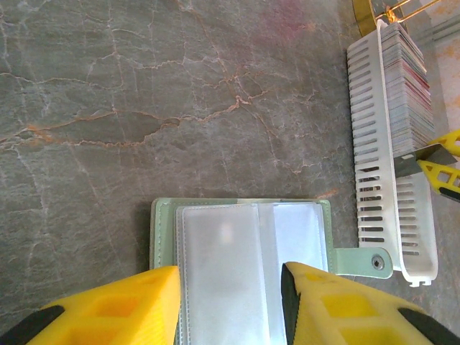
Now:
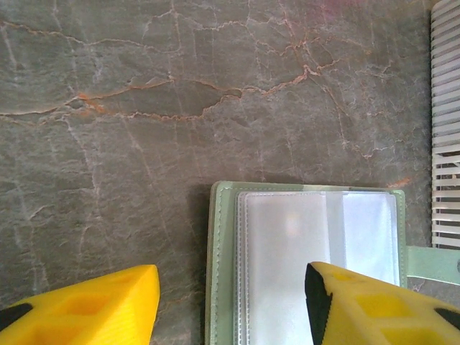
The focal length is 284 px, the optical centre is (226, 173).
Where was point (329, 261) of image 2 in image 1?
[263, 264]
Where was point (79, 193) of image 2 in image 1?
[28, 213]
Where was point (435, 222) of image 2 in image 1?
[360, 229]
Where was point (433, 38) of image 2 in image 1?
[349, 73]
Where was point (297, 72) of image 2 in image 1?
[230, 102]
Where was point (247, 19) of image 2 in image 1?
[183, 59]
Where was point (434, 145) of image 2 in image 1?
[356, 162]
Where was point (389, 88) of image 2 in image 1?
[314, 113]
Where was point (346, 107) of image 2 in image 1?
[275, 130]
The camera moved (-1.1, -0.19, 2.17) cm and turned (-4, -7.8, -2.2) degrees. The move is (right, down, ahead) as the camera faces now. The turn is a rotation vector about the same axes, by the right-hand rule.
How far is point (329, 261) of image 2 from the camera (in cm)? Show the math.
In image 1: (263, 264)
Lens distortion: small
Without the rotation = (263, 264) rotated by (4, 7.8, 2.2) degrees = (299, 247)
Shift in x = 299 - 329 = -30 px
Pixels from centre = 299 - 226 = 73 px
Depth = (focal length * move right - pixels from centre * move ahead) / shift = (284 * (-1.1) - 73 * 2.17) / (-30) = (-312.4 - 158.41) / (-30) = -470.81 / (-30) = 15.7 cm
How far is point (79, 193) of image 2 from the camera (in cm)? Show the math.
In image 1: (28, 213)
Lens distortion: small
Without the rotation = (28, 213) rotated by (4, 7.8, 2.2) degrees = (81, 184)
Shift in y = 184 - 193 = -9 px, too small to triangulate
Depth ~ 9.8 cm
